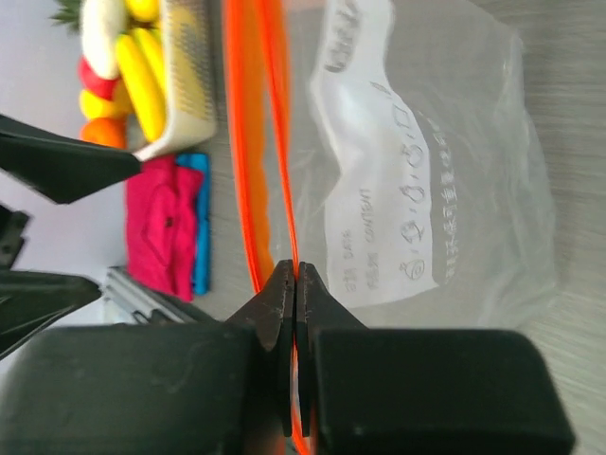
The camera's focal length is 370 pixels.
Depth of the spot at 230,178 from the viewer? Maybe 57.2 centimeters.
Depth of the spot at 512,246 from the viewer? Maybe 32.8 centimeters.
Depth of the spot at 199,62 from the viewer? Maybe 56.6 centimeters.
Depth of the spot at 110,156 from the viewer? Maybe 22.3 centimeters.
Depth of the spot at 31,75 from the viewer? Maybe 64.2 centimeters.
